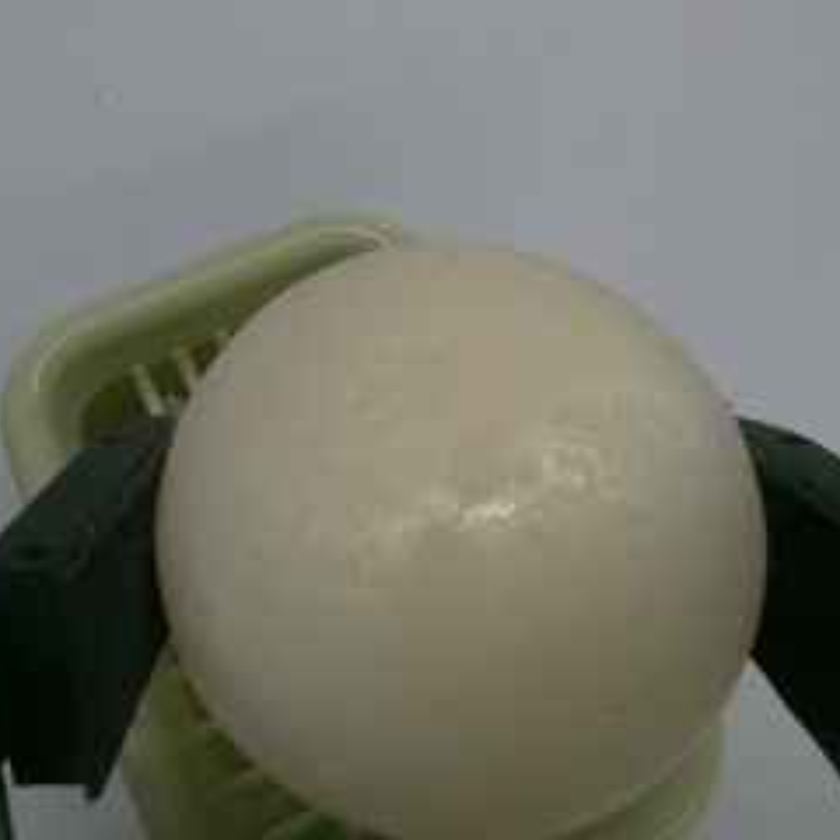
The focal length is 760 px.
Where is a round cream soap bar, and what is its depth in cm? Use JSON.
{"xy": [460, 509], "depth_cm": 6.8}
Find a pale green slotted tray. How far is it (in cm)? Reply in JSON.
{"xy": [117, 358], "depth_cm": 14.1}
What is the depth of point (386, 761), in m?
0.066
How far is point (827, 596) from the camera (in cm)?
7.4
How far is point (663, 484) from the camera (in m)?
0.071
